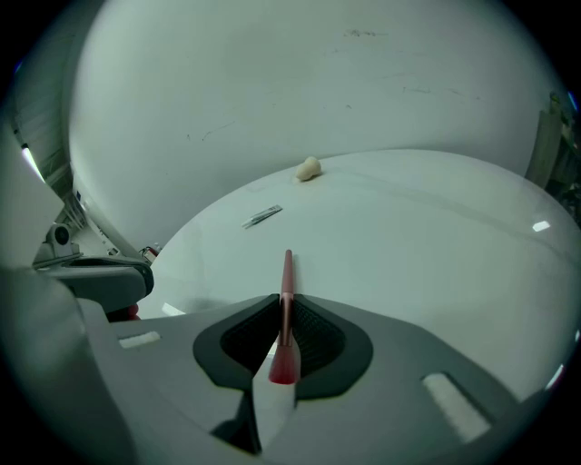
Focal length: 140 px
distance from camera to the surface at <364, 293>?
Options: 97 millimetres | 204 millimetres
97 millimetres

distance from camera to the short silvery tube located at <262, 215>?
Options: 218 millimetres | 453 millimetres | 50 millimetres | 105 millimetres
218 millimetres

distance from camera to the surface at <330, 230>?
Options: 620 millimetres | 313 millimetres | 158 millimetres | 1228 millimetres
158 millimetres

